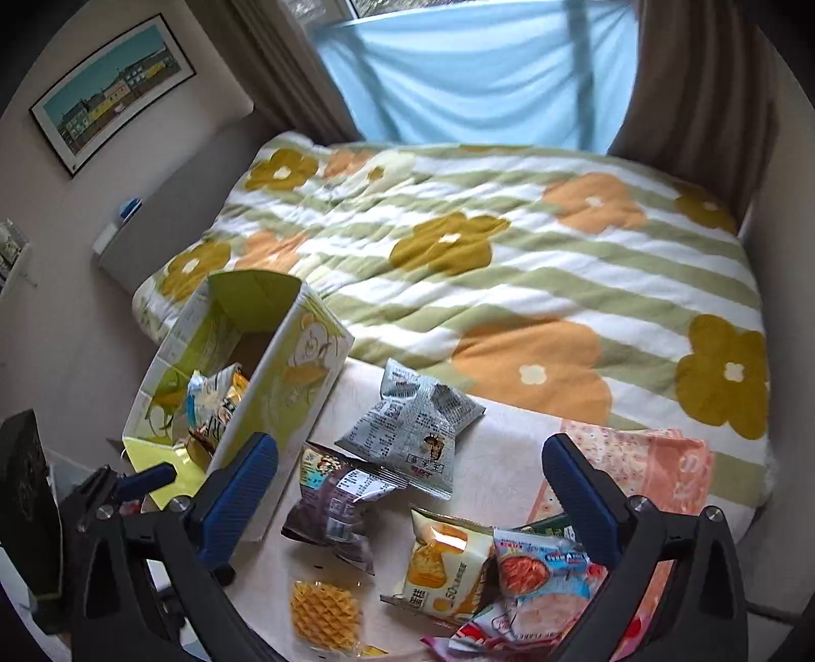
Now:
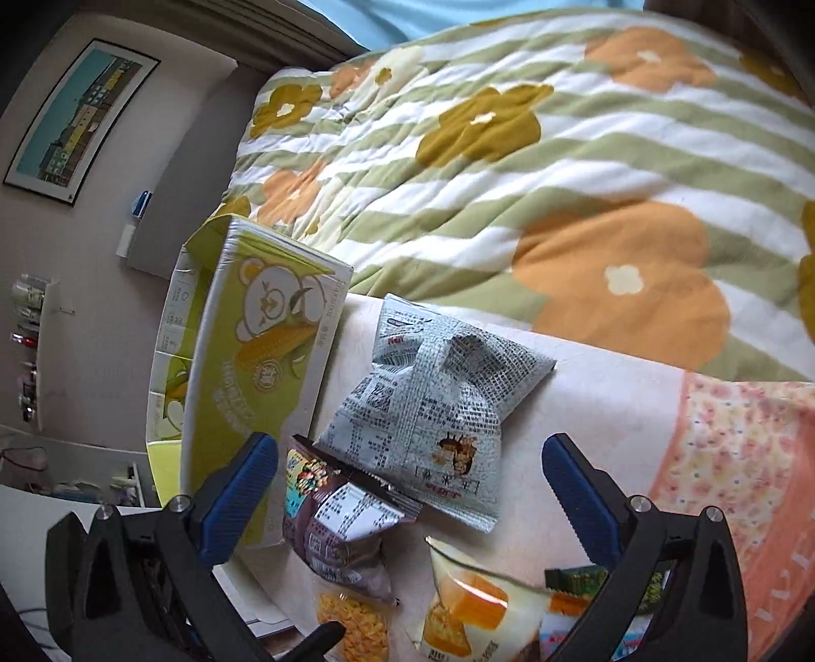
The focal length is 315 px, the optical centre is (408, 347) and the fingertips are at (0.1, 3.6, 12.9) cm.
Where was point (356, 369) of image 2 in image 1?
[349, 405]
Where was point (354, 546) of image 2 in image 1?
[365, 505]
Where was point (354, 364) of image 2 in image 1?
[348, 401]
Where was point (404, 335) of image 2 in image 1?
[406, 381]
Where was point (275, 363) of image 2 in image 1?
[300, 389]
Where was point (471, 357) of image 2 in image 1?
[442, 397]
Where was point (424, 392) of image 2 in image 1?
[420, 409]
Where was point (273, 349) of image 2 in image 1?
[302, 378]
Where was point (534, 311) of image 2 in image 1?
[466, 389]
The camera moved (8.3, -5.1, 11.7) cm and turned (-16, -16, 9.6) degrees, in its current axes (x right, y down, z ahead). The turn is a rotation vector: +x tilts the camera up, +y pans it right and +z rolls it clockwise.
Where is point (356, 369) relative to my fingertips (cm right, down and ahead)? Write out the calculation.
In image 1: (349, 405)
Lens distortion: small
Corrected for the turn = (349, 405) rotated by (16, 16, -9.6) degrees = (441, 317)
Shift in x = 441 - 356 = 85 px
Pixels from centre = 441 - 408 = 33 px
Depth = (focal length * move right - pixels from centre * move ahead) / shift = (315 * 8.3 - 33 * 11.7) / 85 = (2614.5 - 386.1) / 85 = 2228.4 / 85 = 26.2 cm
Right of the camera = (x - centre x) * depth / focal length = (356 - 408) * 26.2 / 315 = -4.3 cm
Down from the camera = (y - centre y) * depth / focal length = (369 - 347) * 26.2 / 315 = 1.8 cm
Offset = (right, down, depth) - fingertips = (-4.3, 1.8, 26.2) - (0.1, 3.6, 12.9) = (-4.4, -1.8, 13.3) cm
Would the fingertips close on that exact spot? no
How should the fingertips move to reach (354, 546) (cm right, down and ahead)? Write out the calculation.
In image 1: (365, 505)
Lens distortion: noticeable, but triangulation still works here
Corrected for the turn = (365, 505) rotated by (16, 16, -9.6) degrees = (471, 405)
Shift in y = 405 - 546 = -141 px
Pixels from centre = 405 - 347 = 58 px
Depth = (focal length * move down - pixels from centre * move ahead) / shift = (315 * (-5.1) - 58 * 11.7) / (-141) = (-1606.5 - 678.6) / (-141) = -2285.1 / (-141) = 16.2 cm
Right of the camera: about -3.3 cm
Down from the camera: about 12.1 cm
Offset = (right, down, depth) - fingertips = (-3.3, 12.1, 16.2) - (0.1, 3.6, 12.9) = (-3.4, 8.5, 3.3) cm
Would the fingertips close on that exact spot? no
